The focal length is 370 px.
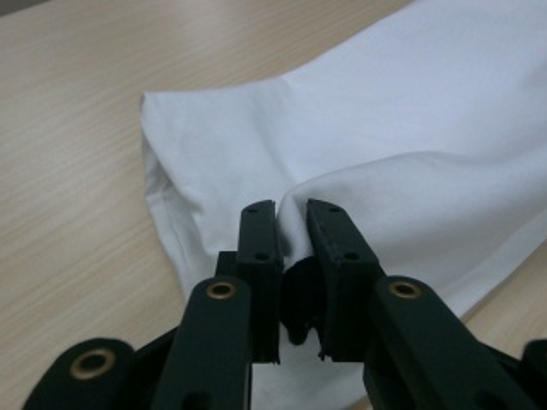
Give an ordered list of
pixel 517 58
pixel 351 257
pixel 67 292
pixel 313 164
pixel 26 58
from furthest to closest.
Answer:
pixel 26 58
pixel 517 58
pixel 313 164
pixel 67 292
pixel 351 257

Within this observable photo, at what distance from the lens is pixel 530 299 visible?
143 mm

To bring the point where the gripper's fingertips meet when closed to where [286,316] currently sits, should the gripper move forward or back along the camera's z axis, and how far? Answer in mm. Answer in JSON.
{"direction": "back", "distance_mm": 22}

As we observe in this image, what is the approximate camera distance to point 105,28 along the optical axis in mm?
341

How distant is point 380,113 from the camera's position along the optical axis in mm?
222

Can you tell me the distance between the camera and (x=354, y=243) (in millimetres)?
83

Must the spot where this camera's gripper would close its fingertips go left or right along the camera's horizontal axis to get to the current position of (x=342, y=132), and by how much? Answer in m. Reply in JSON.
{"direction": "right", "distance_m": 0.034}

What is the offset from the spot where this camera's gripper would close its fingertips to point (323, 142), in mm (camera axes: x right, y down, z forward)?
(23, -42, 94)

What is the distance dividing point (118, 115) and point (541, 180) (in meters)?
0.233

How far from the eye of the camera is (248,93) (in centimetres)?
23.2

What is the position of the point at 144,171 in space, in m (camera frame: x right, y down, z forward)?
(-0.070, -0.018, 0.198)

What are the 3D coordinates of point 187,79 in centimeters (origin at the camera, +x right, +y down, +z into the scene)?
(-6.3, -9.2, 26.8)

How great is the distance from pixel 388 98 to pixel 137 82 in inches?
6.98

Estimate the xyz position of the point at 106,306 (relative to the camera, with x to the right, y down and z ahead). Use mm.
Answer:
(-70, 43, 152)

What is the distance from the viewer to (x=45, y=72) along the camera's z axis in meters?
0.293

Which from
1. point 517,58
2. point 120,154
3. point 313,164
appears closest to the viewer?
point 313,164

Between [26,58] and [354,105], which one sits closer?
[354,105]

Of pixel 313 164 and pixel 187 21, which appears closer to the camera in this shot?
pixel 313 164

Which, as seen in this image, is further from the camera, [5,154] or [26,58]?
[26,58]

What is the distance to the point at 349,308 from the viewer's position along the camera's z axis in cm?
7.8

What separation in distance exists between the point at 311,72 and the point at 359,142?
0.074 m

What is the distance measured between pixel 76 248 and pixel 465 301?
16.9 centimetres

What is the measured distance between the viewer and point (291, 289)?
0.298ft

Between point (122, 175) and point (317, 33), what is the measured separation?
0.194m

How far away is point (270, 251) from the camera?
0.082 metres

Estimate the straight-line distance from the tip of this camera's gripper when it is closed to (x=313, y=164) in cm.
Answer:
8.8

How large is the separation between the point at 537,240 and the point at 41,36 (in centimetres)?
41.4
